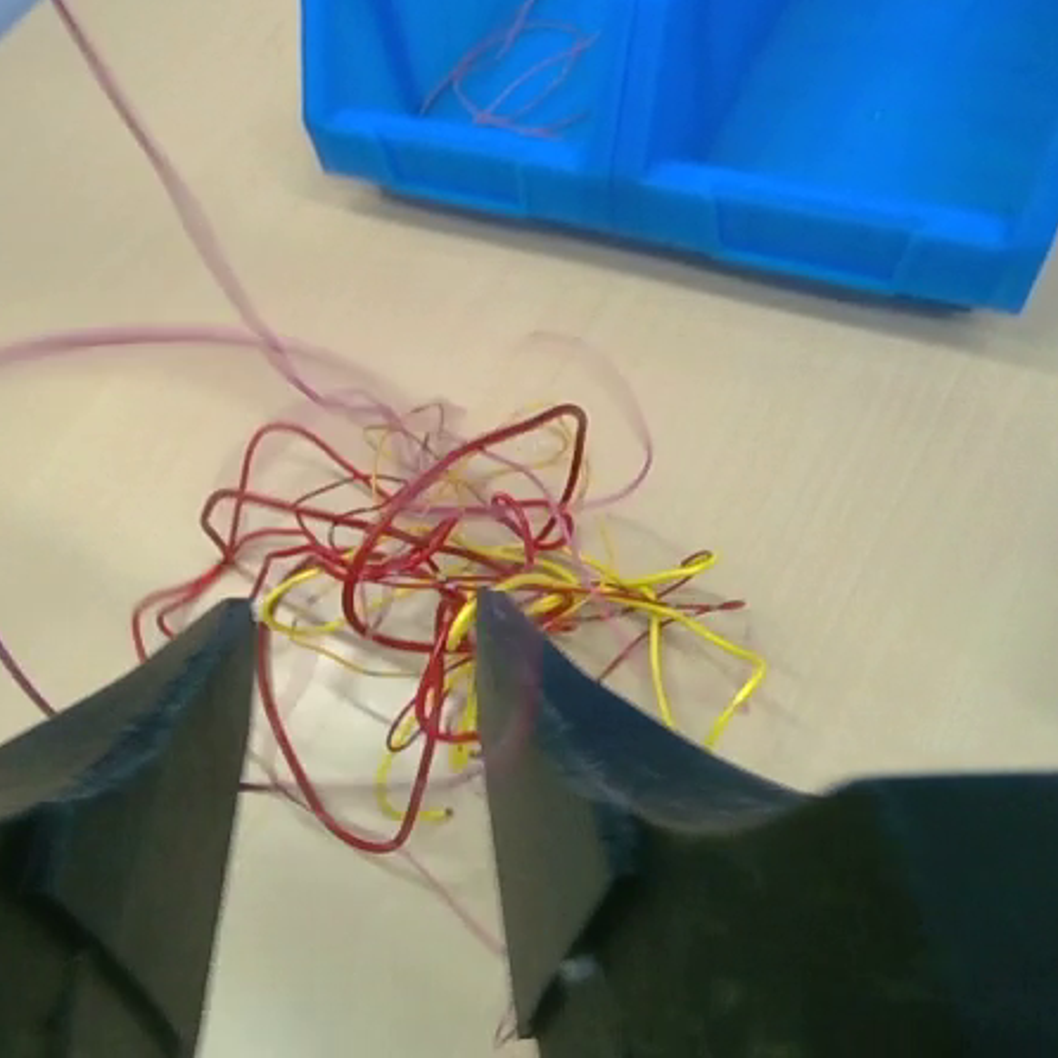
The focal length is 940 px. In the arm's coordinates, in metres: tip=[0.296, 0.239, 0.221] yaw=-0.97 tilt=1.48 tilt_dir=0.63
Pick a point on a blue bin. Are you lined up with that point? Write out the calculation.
Blue bin: at (848, 103)
Going straight down, the gripper lands at: (536, 880)
Offset right in the picture ≈ 0.175 m
Offset up in the picture ≈ 0.318 m
Picture right, in the arm's axes = (cos(yaw), sin(yaw)) = (cos(-0.97), sin(-0.97)) = (0.565, -0.825)
Picture up, in the arm's axes = (-sin(yaw), cos(yaw)) = (0.825, 0.565)
Move = offset right · picture right + offset up · picture up = 0.175 · (0.565, -0.825) + 0.318 · (0.825, 0.565) = (0.361, 0.035) m
Goal = tip + move = (0.296, 0.239) + (0.361, 0.035) = (0.657, 0.274) m
Distance to move = √(0.361² + 0.035²) = 0.363 m
Lined up (within 0.02 m)? 0.363 ≥ 0.02, so no
